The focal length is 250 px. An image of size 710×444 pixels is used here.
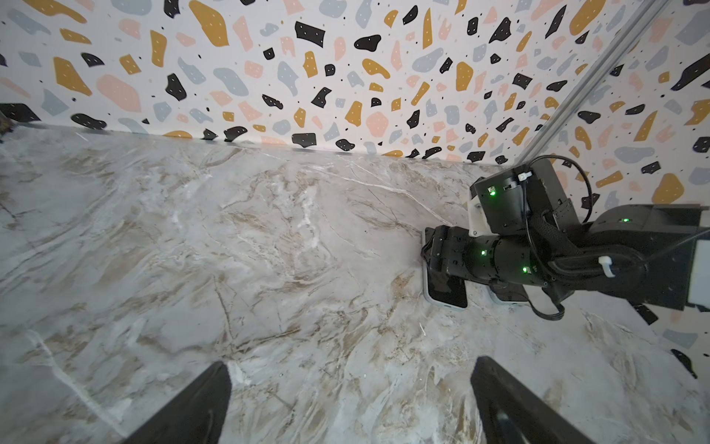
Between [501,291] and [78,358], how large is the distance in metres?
0.582

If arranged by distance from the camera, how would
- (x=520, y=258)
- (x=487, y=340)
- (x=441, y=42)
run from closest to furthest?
(x=520, y=258) → (x=487, y=340) → (x=441, y=42)

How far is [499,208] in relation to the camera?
0.265 metres

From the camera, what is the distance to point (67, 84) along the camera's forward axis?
418 mm

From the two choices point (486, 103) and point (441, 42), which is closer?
point (441, 42)

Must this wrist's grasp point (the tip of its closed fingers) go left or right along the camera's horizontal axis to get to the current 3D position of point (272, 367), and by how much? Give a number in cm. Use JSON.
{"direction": "left", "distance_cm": 9.2}

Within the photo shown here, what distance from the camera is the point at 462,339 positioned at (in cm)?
37.7

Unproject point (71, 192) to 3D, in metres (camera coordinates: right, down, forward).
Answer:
(-0.417, -0.059, 0.372)

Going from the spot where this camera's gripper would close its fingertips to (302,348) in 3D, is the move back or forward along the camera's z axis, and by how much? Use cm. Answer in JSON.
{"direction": "forward", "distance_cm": 22.4}

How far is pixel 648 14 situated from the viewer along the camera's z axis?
0.516 m

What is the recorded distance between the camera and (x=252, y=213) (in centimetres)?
42.6

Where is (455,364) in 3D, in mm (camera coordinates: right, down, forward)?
(149, 171, 352)

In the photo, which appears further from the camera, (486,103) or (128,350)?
(486,103)

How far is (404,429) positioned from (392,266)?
211 mm

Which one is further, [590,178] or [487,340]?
[590,178]

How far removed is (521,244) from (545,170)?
0.074 meters

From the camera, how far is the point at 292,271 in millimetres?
379

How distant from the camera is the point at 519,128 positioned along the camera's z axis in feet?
2.275

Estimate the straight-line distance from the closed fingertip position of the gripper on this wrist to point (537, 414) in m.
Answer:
0.058

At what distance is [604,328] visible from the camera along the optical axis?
0.457m

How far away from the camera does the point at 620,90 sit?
57.5 cm

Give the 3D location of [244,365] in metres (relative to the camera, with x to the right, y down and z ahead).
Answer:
(-0.124, 0.143, 0.293)

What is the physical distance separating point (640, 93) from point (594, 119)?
0.267 feet

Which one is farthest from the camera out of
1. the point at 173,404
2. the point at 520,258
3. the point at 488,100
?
the point at 488,100

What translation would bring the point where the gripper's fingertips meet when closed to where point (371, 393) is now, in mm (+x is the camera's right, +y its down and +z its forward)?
(27, 131, 212)

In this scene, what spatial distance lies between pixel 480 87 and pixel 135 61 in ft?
2.254

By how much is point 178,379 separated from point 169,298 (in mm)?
96
